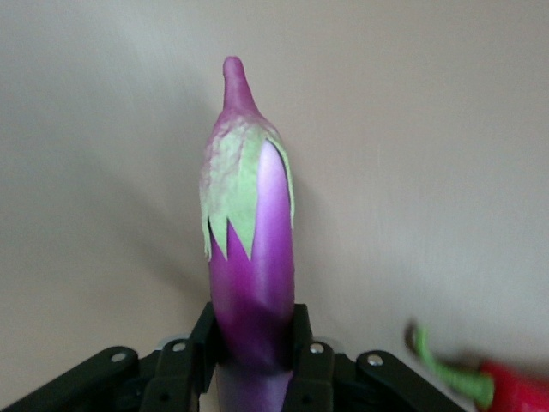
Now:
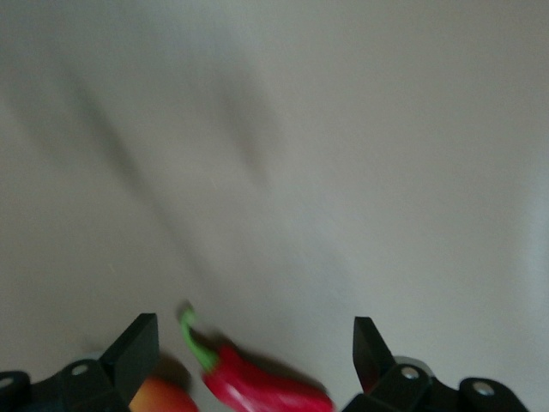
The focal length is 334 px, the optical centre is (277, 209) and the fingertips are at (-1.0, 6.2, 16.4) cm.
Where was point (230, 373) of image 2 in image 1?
[512, 398]
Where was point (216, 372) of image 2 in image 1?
[493, 401]
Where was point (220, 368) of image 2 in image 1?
[497, 395]
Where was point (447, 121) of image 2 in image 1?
out of view
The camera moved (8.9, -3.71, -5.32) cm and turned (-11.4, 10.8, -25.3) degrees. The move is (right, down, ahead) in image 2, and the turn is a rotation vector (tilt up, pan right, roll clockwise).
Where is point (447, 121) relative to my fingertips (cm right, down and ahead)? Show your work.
Same point in image 1: out of view, so can't triangulate
Depth: about 25.8 cm
Right of the camera: about 13.3 cm
Down from the camera: about -6.9 cm
Offset = (right, down, depth) - fingertips = (13.3, -6.9, 25.8) - (-1.0, 6.2, 16.4) = (14.3, -13.1, 9.4) cm
Between the fingers? no
